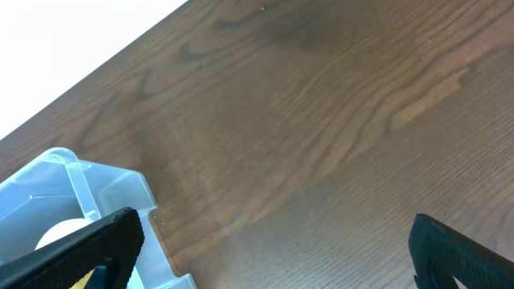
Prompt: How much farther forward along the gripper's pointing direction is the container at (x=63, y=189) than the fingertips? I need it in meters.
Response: 0.23 meters

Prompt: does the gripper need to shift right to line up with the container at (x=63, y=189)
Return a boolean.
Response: false

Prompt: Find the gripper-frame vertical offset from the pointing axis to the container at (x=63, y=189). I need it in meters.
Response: down: 0.15 meters

